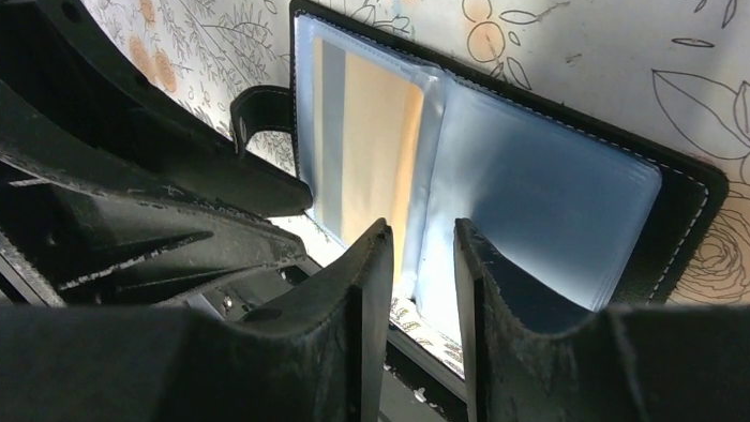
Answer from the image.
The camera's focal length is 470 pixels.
Q: Does the ray from the fingers go within 4 centimeters of the wallet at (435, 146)? (yes/no)
A: Yes.
Q: how far forward must the claw go to be level with the wallet
Report lengths in centimeters.
A: Roughly 1.8 centimeters ahead of the tips.
